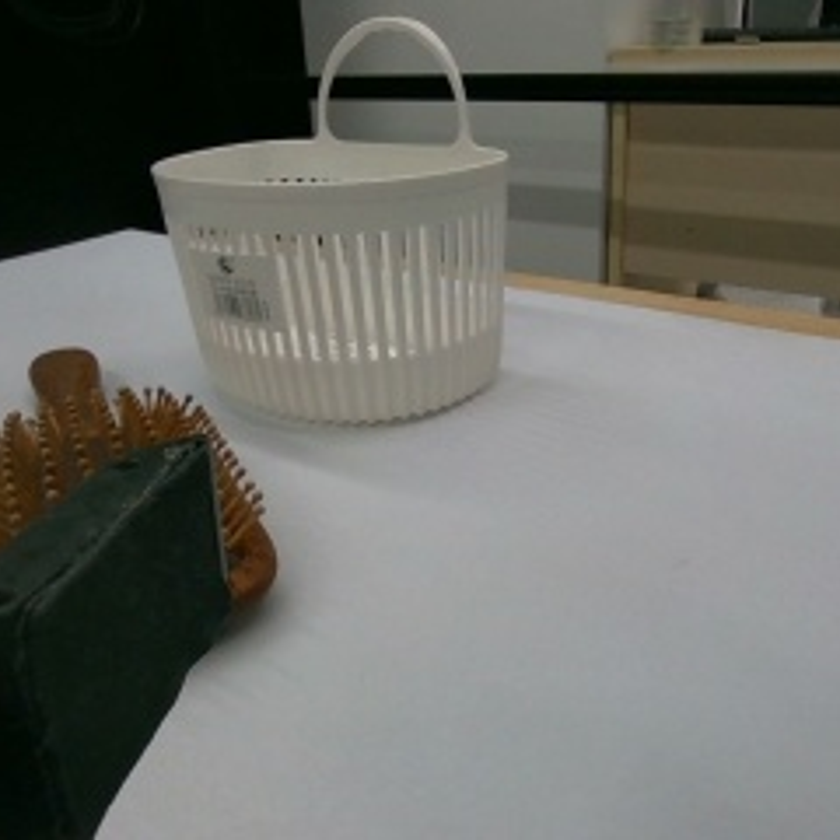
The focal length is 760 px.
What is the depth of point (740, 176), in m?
1.378
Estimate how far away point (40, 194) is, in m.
1.412
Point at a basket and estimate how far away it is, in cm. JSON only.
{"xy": [337, 236], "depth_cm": 28.1}
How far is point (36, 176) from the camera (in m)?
1.402
